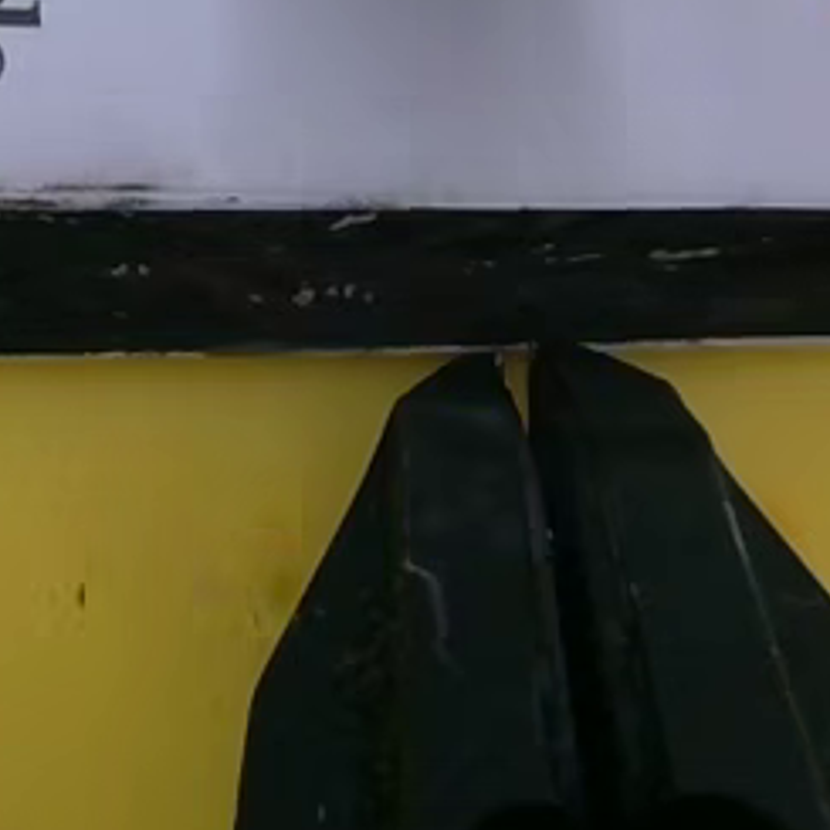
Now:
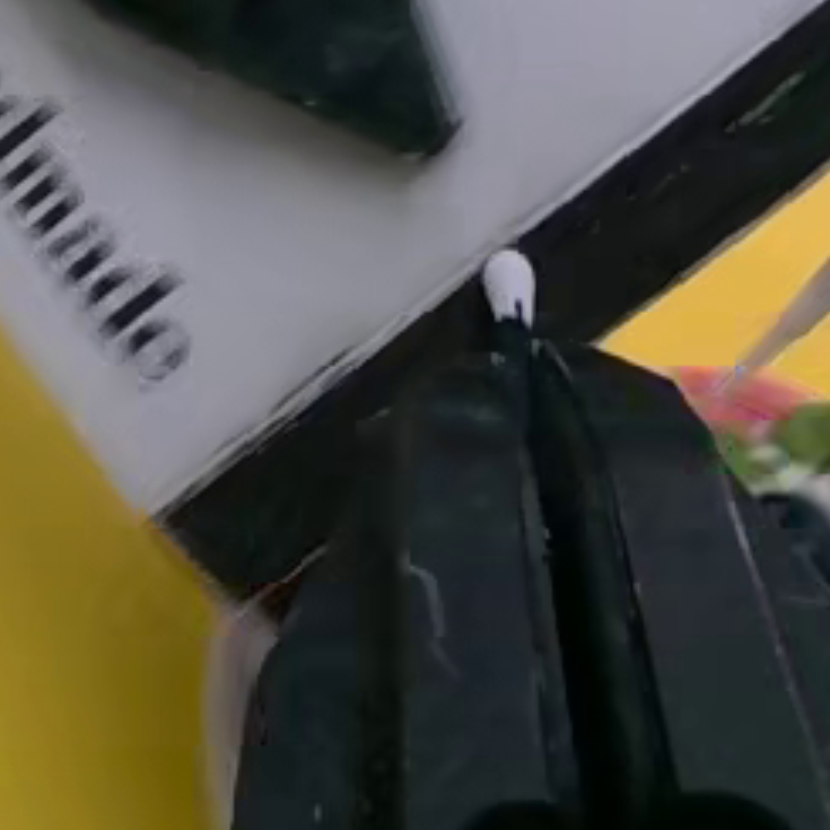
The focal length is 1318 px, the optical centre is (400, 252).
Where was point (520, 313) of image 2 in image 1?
moved
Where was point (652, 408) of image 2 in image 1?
on the gripper
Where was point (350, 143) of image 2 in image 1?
moved
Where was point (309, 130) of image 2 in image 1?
moved
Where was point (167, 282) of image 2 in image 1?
moved
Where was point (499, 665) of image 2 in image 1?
on the gripper
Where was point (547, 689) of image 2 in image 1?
on the gripper
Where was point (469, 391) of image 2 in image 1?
on the gripper
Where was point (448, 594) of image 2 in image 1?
on the gripper
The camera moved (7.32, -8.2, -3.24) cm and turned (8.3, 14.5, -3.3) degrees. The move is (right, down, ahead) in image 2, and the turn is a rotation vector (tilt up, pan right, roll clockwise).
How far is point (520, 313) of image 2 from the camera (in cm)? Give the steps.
Same point in image 1: it moved, so can't triangulate
Depth by eye: about 10.7 cm
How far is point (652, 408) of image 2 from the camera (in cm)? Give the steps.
Same point in image 1: it moves with the camera, so can't triangulate
Depth by eye: about 9.0 cm
